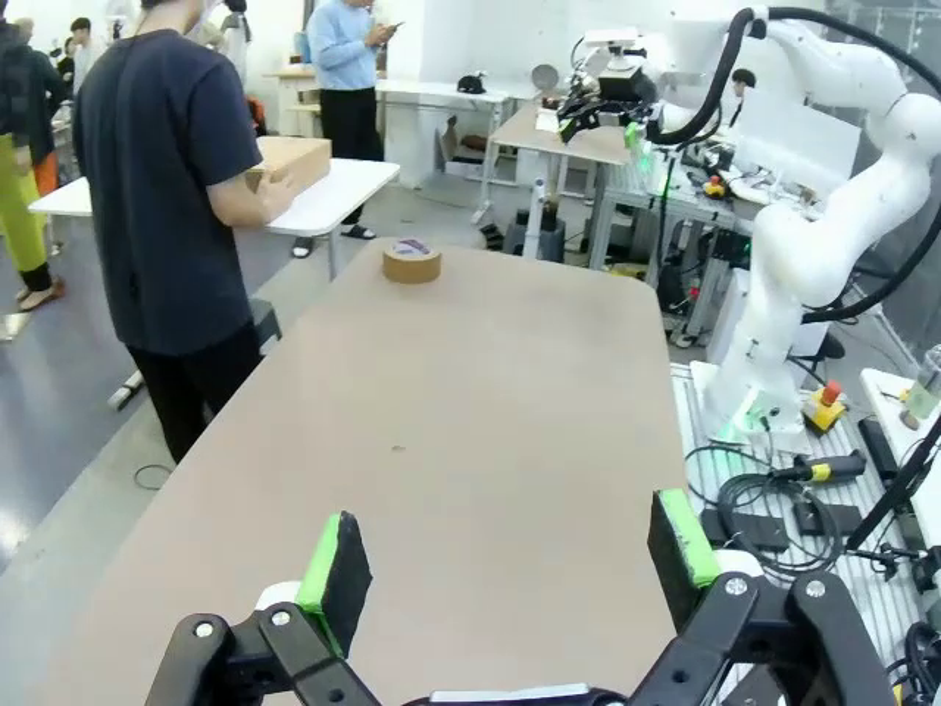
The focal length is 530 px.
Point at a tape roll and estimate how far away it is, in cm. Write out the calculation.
Pixel: (409, 264)
Opposite edges: (384, 261), (441, 261)
Size in pixels = 441 - 384 = 57 px
Physical size: about 10.4 cm
Distance from the camera = focal length * physical size / size in pixels = 530 * 10.4 / 57 = 96.7 cm
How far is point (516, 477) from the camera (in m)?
0.601
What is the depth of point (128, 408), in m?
1.777
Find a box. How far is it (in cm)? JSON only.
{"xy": [302, 158], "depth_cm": 130.1}
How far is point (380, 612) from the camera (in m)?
0.450
